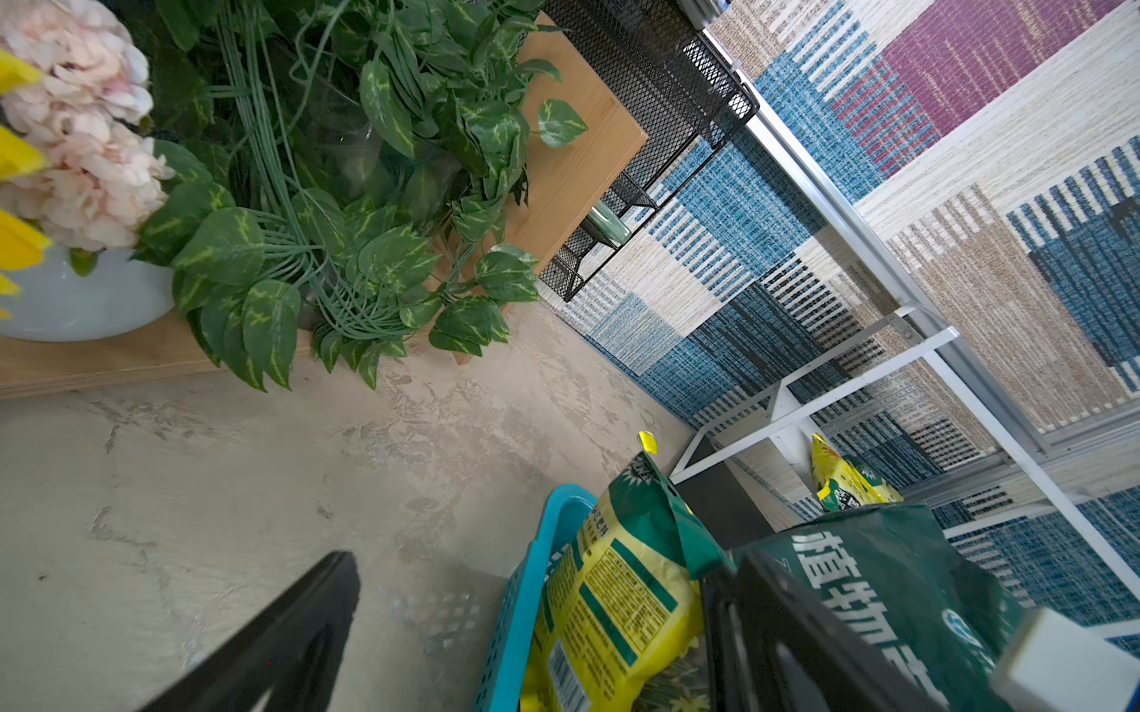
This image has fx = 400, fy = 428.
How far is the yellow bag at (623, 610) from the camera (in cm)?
22.6
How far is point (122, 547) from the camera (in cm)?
22.6
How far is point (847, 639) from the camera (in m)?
0.068
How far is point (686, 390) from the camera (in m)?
0.761
